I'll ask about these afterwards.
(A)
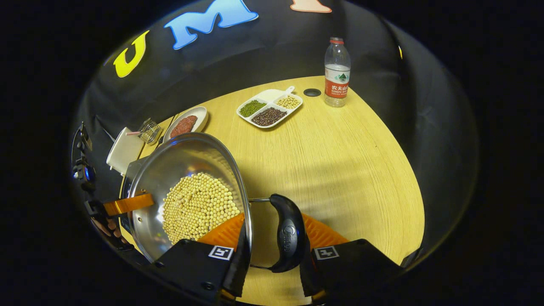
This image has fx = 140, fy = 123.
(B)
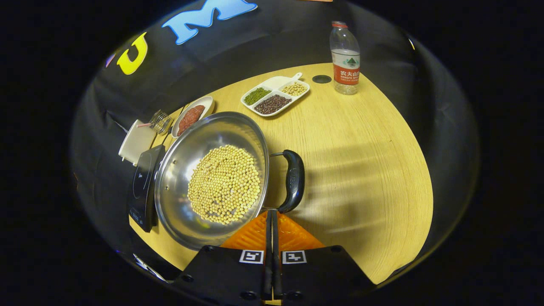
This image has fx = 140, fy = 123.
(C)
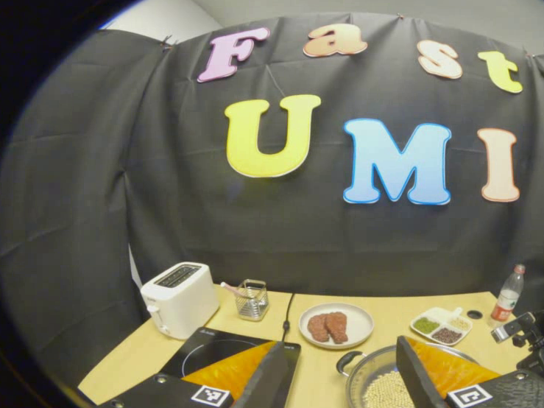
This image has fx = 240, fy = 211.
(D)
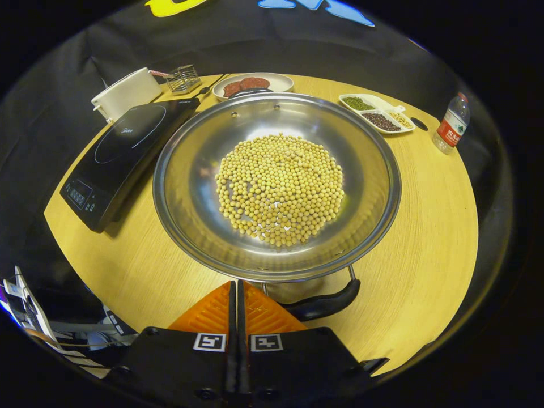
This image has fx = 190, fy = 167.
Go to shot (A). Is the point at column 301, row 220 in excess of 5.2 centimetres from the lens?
yes
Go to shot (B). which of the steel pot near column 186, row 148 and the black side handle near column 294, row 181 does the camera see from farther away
the steel pot
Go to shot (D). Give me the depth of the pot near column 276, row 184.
22.8 centimetres
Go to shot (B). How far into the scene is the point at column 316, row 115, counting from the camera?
25.2 centimetres
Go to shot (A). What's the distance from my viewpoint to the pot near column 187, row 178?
21.3 centimetres
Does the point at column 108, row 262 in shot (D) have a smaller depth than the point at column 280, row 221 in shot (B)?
no
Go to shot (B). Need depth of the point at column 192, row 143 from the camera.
27.5 centimetres
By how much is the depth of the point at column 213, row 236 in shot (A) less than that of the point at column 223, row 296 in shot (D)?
2.6 centimetres
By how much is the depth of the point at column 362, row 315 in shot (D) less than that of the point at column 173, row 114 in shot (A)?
40.0 centimetres
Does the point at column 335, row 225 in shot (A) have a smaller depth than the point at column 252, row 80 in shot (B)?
yes
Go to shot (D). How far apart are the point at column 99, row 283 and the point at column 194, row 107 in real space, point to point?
42.8 centimetres
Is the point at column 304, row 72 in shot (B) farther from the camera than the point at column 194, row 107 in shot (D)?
yes
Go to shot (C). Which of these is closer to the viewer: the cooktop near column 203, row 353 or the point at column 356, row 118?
the cooktop near column 203, row 353
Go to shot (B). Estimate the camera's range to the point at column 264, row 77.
42.3 centimetres
